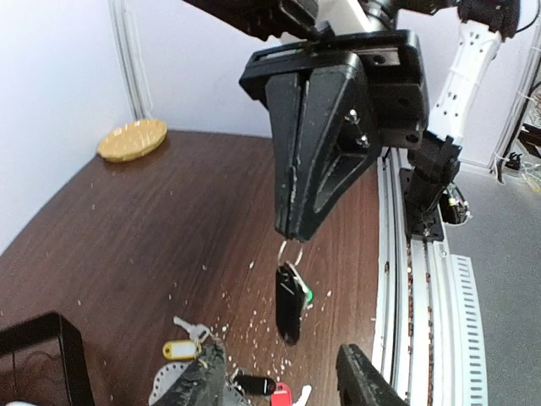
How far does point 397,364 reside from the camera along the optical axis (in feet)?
0.944

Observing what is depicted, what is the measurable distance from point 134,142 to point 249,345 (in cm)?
58.5

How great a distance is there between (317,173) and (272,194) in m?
0.397

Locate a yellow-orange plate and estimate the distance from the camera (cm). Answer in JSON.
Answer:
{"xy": [133, 139], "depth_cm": 66.9}

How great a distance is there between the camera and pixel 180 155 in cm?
62.0

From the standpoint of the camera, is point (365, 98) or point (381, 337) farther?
point (381, 337)

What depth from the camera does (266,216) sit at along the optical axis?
476mm

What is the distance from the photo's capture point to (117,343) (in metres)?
0.301

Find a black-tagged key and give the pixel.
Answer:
(289,296)

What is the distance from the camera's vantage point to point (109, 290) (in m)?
0.359

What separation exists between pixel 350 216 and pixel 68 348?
456 millimetres

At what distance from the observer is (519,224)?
447mm

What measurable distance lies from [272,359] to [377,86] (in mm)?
297

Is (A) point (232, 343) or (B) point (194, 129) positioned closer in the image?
(A) point (232, 343)

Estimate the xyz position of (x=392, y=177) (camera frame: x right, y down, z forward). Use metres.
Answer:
(0.238, -0.071, 0.558)

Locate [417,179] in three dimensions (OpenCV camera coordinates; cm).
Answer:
(24.0, -5.5, 45.2)

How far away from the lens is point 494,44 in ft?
0.918

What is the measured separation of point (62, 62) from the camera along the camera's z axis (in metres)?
0.468

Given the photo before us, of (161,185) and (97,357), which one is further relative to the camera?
(161,185)
